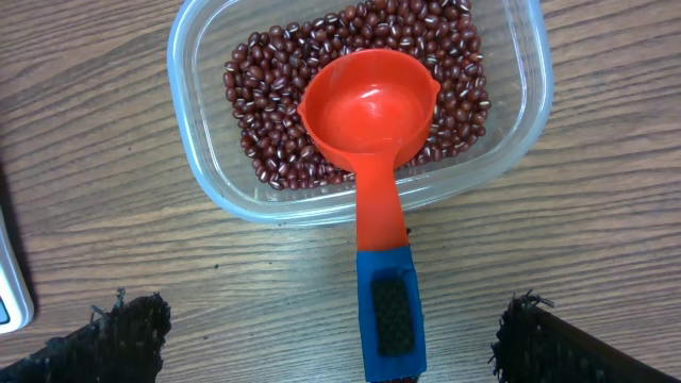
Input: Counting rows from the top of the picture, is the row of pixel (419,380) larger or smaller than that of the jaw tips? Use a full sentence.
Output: The row number is larger for pixel (419,380).
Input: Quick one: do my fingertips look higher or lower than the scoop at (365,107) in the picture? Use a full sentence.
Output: The fingertips are lower in the picture.
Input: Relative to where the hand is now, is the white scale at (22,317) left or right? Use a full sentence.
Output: To grasp the white scale at (22,317), the jaws have to slide left.
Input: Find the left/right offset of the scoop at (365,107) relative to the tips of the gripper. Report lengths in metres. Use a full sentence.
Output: Lining my fingers up with the scoop at (365,107) takes a sideways move of 0.014 metres to the right.
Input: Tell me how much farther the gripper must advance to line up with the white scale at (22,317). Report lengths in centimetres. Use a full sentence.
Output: Ignoring sideways offset, the white scale at (22,317) is ahead of the fingertips along the gripper's pointing direction by 10.9 centimetres.
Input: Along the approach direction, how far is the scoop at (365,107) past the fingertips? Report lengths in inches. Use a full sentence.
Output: For the fingertips to be even with the scoop at (365,107), the arm must advance 4.3 inches.
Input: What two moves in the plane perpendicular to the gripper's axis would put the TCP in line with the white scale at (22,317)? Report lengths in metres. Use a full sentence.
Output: The alignment correction needed for the white scale at (22,317) in the gripper frame is 0.222 metres to the left and 0.111 metres down.
